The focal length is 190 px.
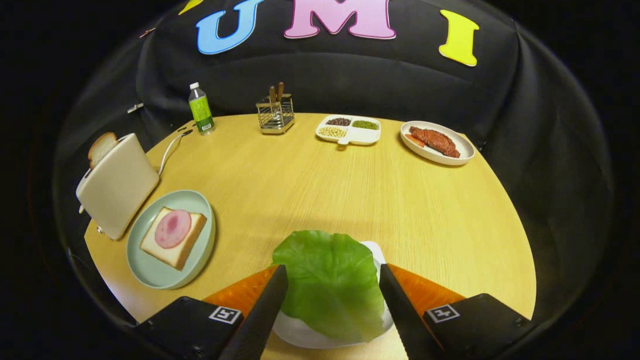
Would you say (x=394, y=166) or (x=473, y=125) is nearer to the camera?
(x=394, y=166)

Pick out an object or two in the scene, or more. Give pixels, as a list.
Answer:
- pale green plate (156, 273)
- broad green lettuce leaf (331, 284)

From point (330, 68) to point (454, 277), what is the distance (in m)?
0.690

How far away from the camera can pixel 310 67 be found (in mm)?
539

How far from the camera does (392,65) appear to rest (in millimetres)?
483

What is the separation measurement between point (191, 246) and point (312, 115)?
564mm

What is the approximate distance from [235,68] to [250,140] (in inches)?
16.11

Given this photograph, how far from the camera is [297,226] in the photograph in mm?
258

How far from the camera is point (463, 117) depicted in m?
0.546

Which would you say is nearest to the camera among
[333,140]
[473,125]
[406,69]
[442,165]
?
[442,165]

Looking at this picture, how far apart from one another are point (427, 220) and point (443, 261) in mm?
79

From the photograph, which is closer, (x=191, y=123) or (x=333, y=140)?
(x=333, y=140)

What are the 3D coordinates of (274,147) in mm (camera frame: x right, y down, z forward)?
(-108, -88, 443)

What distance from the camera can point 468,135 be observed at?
1.934ft

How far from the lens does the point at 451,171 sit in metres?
0.342

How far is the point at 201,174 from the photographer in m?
0.375

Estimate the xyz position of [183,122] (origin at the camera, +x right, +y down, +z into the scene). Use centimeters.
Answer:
(-72.8, -36.4, 78.5)

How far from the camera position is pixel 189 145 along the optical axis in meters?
0.518
